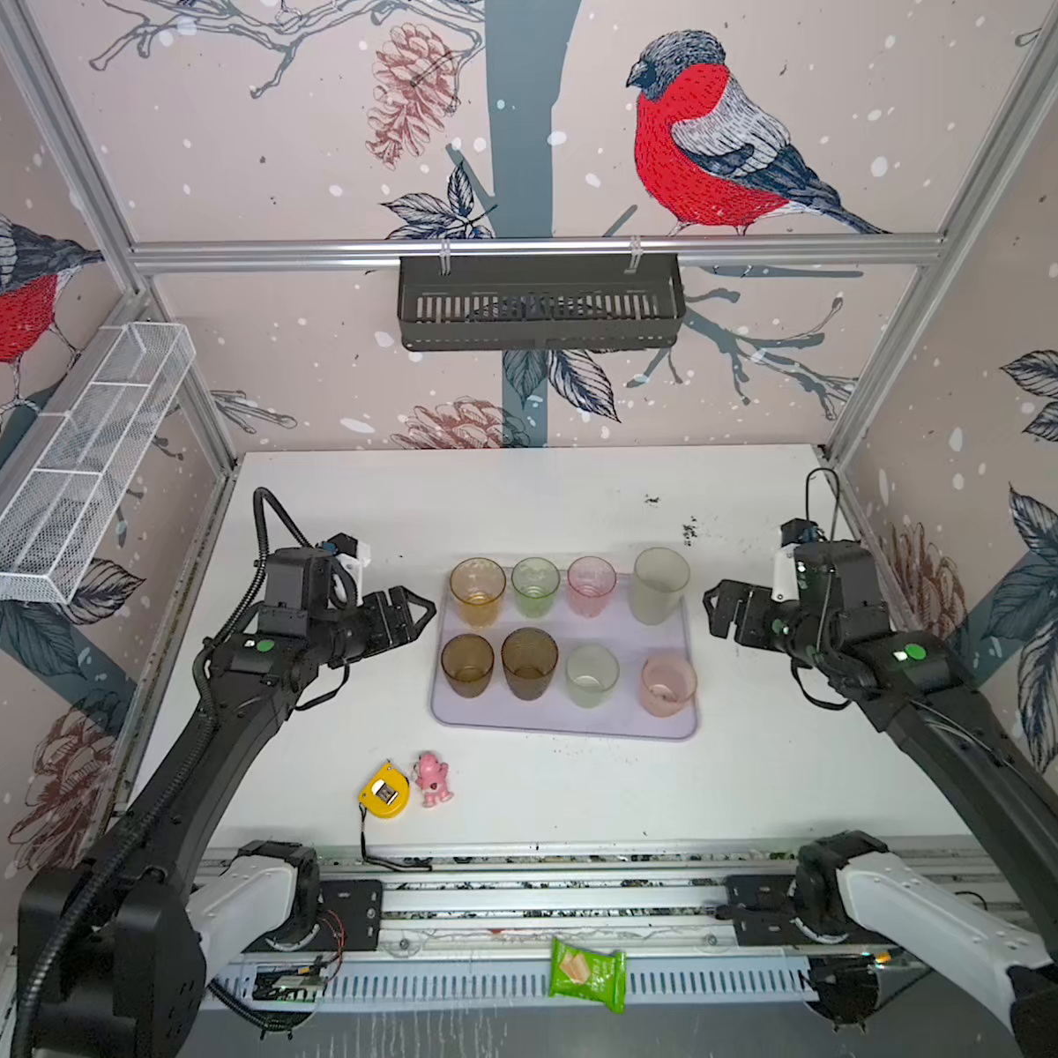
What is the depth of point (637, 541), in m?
1.102
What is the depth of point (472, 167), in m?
0.887
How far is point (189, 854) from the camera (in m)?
0.440
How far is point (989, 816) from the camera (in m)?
0.456
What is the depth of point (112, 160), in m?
0.853
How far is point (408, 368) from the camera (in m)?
1.124
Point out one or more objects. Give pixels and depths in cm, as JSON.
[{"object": "pink clear glass", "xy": [592, 584], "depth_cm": 102.1}, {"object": "pale green frosted glass", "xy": [660, 575], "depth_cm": 93.1}, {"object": "green clear glass", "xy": [535, 581], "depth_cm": 100.2}, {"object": "yellow clear glass", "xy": [476, 584], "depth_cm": 95.3}, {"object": "green snack packet", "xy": [572, 967], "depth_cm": 69.7}, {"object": "yellow tape measure", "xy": [384, 792], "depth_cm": 81.5}]
